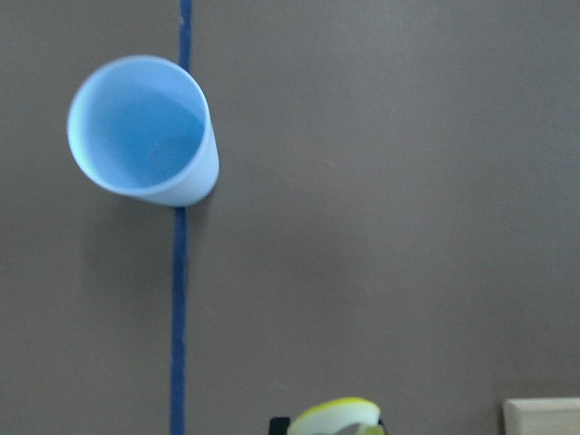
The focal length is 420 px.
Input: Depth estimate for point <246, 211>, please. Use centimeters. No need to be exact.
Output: Looks like 30 cm.
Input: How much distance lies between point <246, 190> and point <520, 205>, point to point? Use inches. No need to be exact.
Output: ~8 in
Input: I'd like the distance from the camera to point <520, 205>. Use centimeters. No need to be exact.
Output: Somewhere near 30 cm.
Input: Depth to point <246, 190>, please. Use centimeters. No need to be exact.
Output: Close to 30 cm.
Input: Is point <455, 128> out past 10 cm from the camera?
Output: yes
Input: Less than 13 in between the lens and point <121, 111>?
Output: yes
